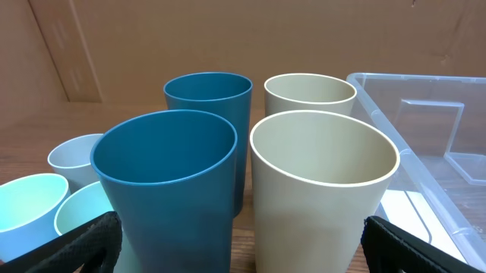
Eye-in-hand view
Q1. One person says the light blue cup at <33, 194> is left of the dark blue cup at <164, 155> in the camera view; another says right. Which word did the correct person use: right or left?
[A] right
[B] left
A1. [B] left

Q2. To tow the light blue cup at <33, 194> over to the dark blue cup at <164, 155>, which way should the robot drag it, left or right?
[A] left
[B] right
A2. [B] right

